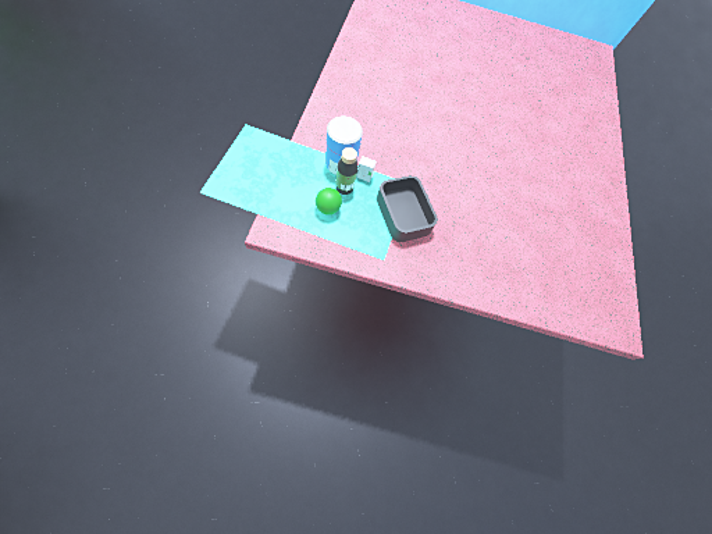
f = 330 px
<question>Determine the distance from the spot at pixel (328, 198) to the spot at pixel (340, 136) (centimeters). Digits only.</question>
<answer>12.5</answer>
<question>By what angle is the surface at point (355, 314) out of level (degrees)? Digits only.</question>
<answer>0</answer>
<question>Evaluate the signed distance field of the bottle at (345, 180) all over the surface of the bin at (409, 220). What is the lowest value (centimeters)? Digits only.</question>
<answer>5.5</answer>
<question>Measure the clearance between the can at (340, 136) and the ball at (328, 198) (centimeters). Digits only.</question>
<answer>6.2</answer>
